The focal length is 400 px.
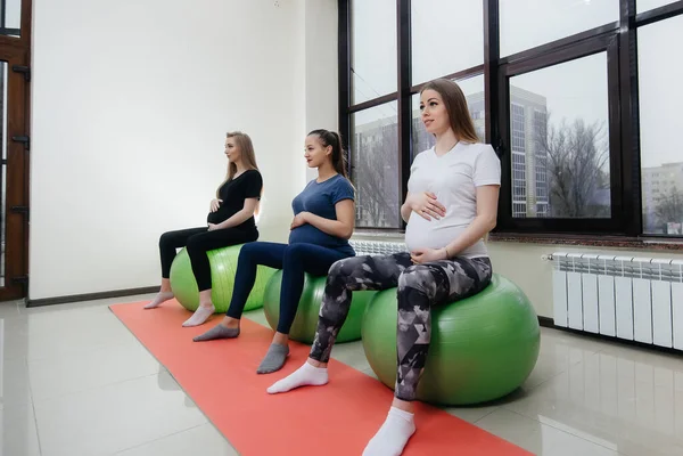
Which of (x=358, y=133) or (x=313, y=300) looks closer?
(x=313, y=300)

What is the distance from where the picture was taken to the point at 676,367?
1.81 m

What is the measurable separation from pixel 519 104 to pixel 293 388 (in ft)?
7.85

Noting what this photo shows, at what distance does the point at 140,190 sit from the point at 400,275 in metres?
2.97

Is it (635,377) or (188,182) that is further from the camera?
(188,182)

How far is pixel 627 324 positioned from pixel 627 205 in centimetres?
66

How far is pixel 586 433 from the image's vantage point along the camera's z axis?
1.26m

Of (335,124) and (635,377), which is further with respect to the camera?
(335,124)

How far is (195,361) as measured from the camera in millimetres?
1894

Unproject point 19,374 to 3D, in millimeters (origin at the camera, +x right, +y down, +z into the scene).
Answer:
(-1436, 653, 1790)

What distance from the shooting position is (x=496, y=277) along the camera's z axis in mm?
1609

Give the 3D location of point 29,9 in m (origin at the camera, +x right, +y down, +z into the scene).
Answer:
(-2.61, -1.82, 3.35)

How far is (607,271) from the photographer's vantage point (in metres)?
2.14

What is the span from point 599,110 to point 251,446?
2559 millimetres

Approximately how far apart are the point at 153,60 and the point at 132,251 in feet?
5.66

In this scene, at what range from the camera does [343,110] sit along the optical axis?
4402 mm

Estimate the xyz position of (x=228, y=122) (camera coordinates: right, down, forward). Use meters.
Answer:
(-1.14, -1.06, 4.02)

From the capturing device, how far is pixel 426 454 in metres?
1.14

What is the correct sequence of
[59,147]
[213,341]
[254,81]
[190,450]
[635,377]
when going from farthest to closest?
[254,81] → [59,147] → [213,341] → [635,377] → [190,450]

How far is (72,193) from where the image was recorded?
10.8 feet

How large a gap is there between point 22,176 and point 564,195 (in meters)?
4.19

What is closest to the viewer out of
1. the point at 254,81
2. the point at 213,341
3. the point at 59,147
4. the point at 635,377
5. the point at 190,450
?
the point at 190,450

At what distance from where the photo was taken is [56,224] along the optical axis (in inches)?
127
